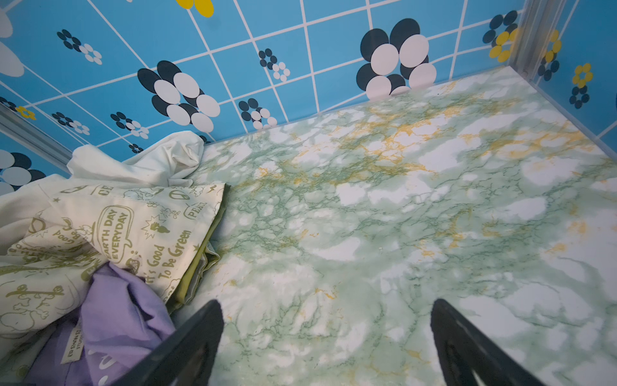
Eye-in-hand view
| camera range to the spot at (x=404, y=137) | 365 mm |
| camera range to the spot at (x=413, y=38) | 407 mm |
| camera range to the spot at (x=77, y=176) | 429 mm |
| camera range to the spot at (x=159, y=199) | 331 mm |
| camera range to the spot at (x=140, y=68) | 475 mm |
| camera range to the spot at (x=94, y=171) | 422 mm |
